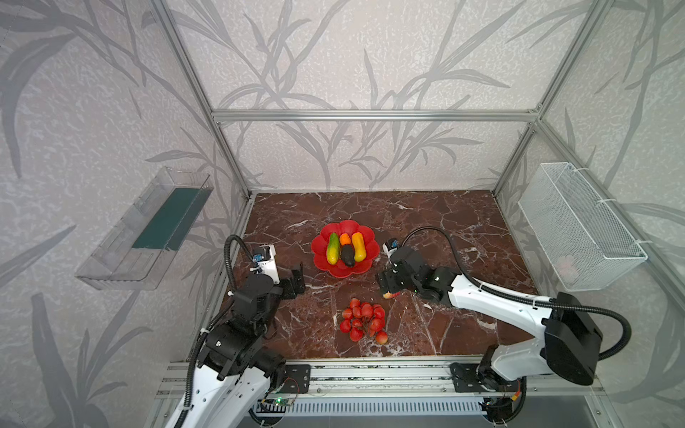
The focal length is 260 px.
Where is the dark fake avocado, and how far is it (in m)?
(348, 252), 0.978 m
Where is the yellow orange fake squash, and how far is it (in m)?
(360, 254), 0.980 m
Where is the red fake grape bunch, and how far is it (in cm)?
(361, 319), 83.8 cm
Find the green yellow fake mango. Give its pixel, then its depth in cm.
(333, 246), 99.7 cm
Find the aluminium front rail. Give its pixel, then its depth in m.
(329, 376), 0.766 m
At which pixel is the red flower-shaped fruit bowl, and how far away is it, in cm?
(319, 246), 101.4 cm
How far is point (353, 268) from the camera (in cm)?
96.5
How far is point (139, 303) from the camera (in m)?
0.684
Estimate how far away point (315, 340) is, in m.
0.825
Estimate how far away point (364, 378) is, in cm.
76.9
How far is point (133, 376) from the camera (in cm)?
66.5
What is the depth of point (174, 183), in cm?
80.0
